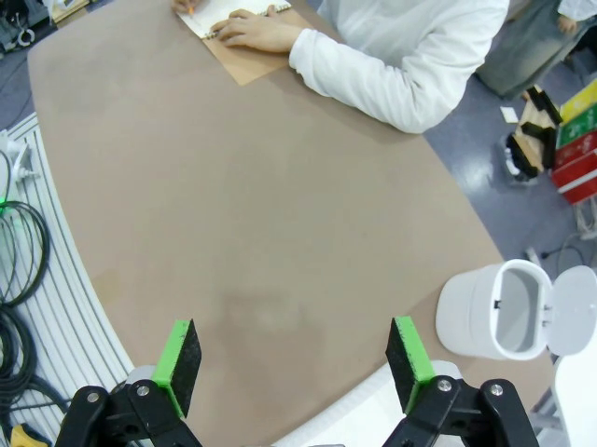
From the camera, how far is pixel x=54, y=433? approx. 46.3 centimetres
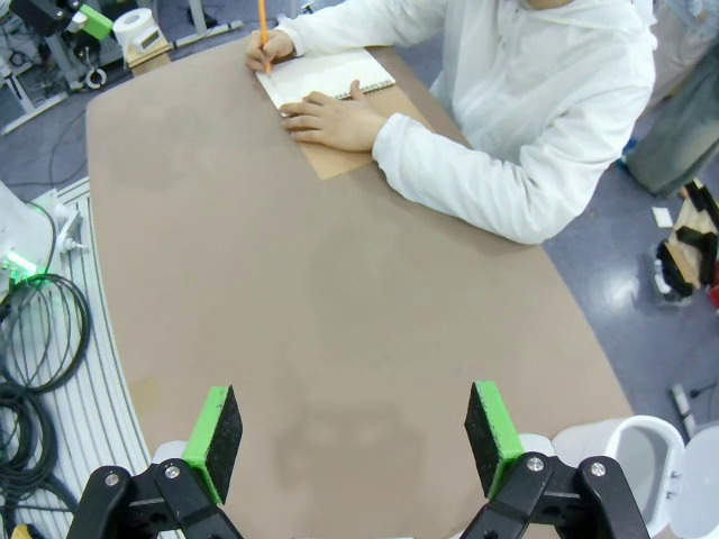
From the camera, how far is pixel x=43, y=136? approx. 161.1 centimetres
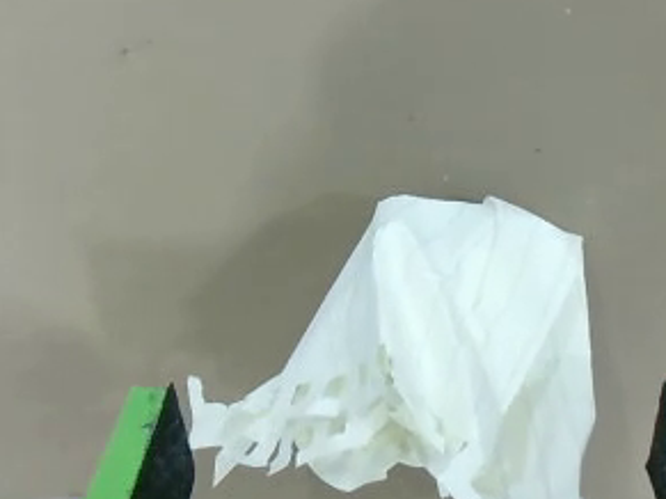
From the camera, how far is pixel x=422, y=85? approx. 16.1 centimetres
